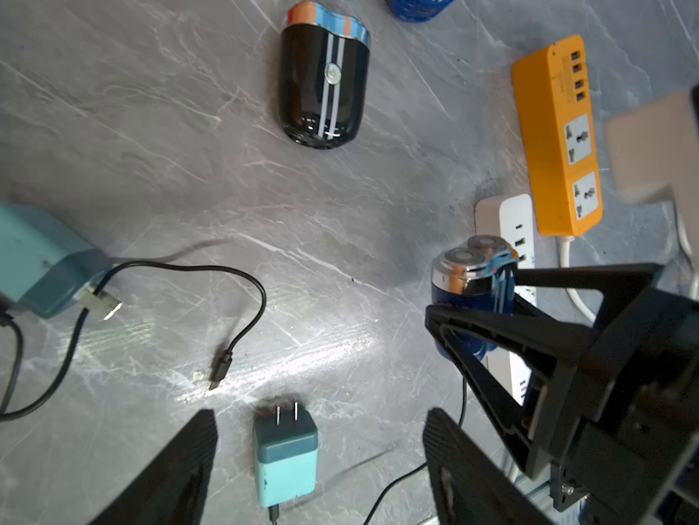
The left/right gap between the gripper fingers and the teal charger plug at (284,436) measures 25 mm to the left.
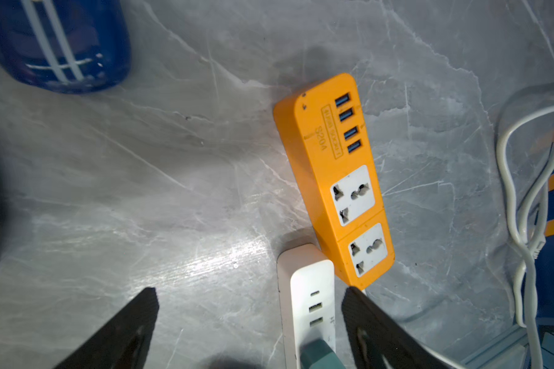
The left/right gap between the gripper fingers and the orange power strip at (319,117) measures 43 mm to the right.
